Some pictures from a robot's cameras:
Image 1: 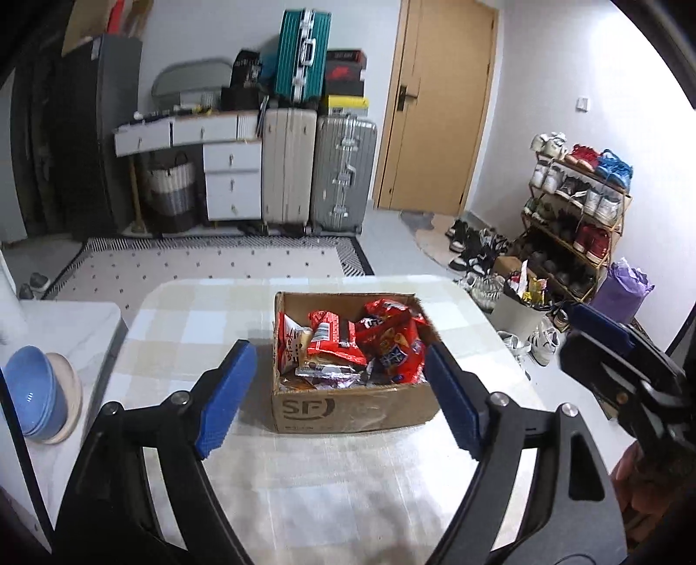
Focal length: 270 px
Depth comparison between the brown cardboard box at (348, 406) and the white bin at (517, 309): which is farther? white bin
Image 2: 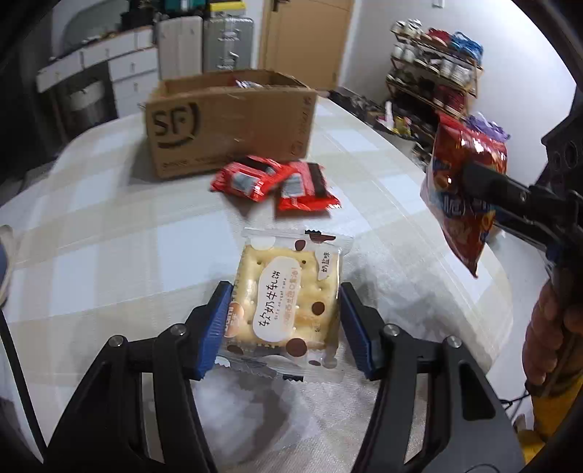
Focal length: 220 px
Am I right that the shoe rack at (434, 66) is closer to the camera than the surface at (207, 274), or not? no
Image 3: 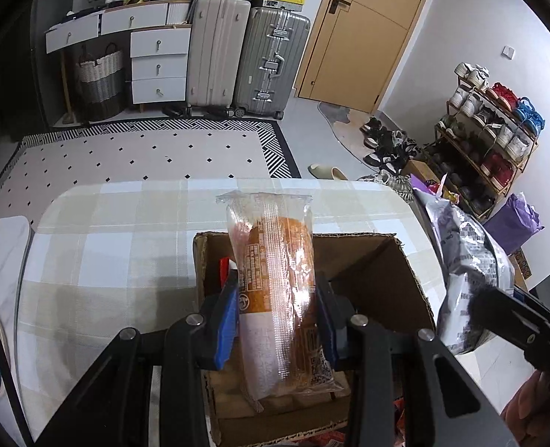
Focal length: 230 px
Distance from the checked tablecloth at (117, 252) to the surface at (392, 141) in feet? 8.0
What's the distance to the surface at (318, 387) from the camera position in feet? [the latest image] 0.3
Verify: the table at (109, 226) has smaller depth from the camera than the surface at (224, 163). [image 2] yes
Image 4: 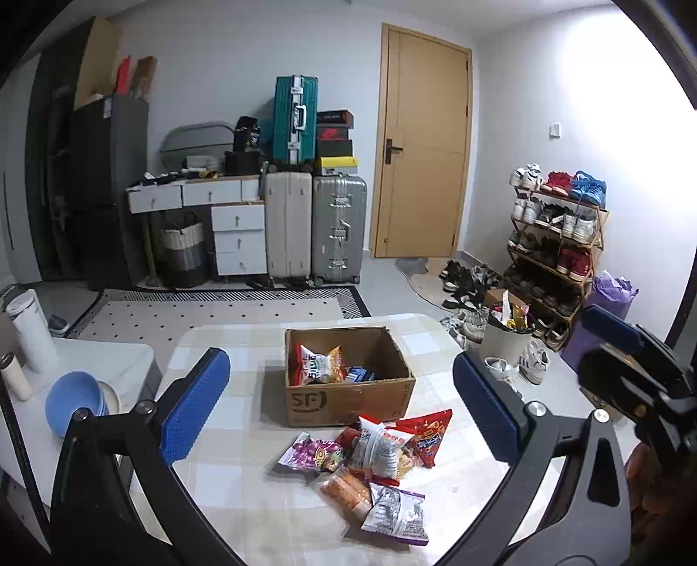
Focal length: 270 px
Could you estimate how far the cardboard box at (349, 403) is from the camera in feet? 1.6
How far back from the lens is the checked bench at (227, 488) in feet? 1.1
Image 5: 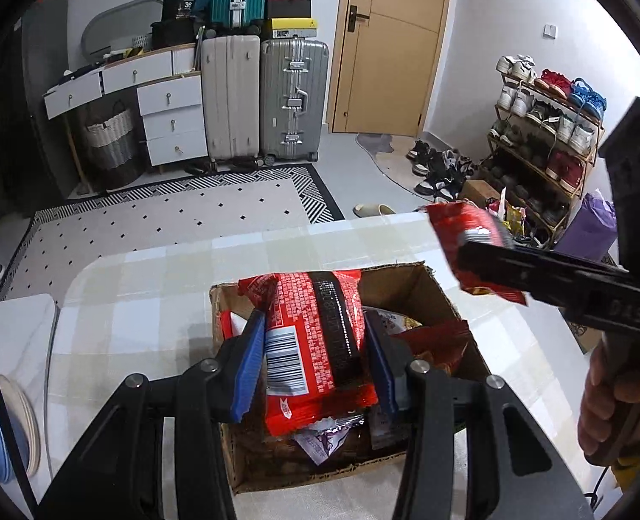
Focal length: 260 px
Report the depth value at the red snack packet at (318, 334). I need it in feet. 0.4
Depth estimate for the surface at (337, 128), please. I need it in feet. 7.8
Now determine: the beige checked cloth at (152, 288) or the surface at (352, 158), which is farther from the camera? surface at (352, 158)
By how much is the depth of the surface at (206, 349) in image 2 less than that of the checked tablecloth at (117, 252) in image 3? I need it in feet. 0.6
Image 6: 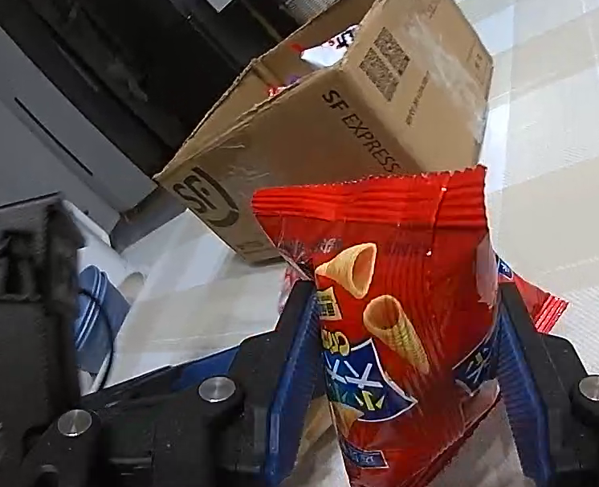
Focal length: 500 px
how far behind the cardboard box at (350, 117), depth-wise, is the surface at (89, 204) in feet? 11.5
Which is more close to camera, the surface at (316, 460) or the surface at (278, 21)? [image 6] surface at (316, 460)
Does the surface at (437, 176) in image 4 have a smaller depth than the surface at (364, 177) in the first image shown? no
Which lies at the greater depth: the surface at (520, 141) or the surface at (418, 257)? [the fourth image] surface at (418, 257)
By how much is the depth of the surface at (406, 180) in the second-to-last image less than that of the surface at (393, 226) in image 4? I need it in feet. 3.5
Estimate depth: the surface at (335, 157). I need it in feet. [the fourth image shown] 7.1
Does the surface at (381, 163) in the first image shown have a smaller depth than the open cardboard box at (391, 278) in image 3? no
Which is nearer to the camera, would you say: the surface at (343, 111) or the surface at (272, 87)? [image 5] surface at (272, 87)
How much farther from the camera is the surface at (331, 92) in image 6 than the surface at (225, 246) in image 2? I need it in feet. 0.1
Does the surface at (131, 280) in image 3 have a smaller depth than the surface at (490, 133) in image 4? yes
